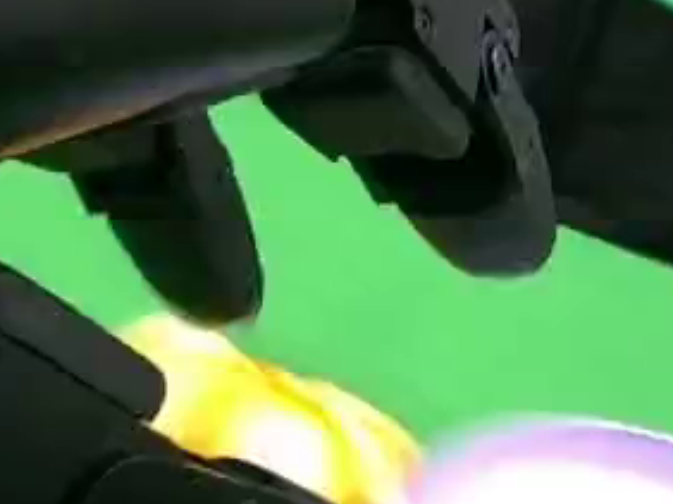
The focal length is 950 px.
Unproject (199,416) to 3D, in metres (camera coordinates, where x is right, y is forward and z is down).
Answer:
(-0.038, 0.262, 0.046)

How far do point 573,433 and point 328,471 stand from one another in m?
0.104

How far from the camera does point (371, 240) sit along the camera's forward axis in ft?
1.534

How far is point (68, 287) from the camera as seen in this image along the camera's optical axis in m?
0.372

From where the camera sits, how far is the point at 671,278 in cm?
51.0

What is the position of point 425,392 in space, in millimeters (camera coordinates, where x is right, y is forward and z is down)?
(35, 366, 56)

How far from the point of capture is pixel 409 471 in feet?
0.929

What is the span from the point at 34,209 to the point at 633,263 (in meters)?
0.312

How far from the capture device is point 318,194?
1.634 feet

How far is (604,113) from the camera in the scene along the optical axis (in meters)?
0.797

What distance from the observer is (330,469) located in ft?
0.850

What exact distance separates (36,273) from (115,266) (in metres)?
0.033

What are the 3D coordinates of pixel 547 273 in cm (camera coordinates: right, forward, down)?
(10.8, 47.9, 1.1)

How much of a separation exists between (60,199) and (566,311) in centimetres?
24.1

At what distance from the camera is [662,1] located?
2.486 ft

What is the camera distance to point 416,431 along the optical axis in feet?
1.130
